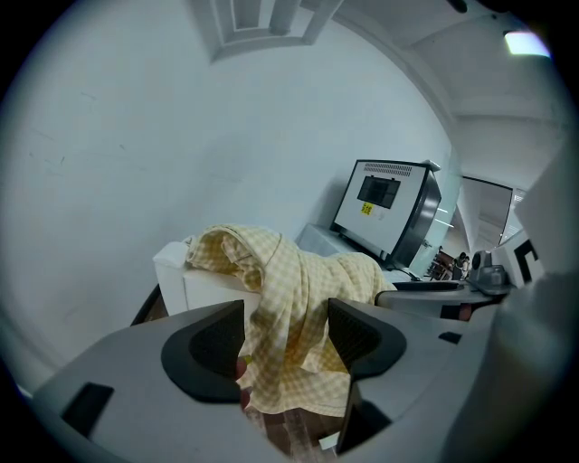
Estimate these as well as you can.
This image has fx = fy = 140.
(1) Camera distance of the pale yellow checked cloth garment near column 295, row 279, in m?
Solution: Roughly 0.082m.
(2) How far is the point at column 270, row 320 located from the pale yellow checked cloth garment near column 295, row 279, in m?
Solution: Roughly 0.028m.
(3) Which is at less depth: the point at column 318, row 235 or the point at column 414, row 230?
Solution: The point at column 414, row 230.
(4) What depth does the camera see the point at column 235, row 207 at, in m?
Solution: Roughly 0.775m.
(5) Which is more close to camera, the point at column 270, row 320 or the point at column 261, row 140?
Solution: The point at column 270, row 320.
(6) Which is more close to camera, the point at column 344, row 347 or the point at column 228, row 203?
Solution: The point at column 344, row 347.
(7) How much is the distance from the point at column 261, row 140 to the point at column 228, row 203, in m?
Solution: Roughly 0.410m.
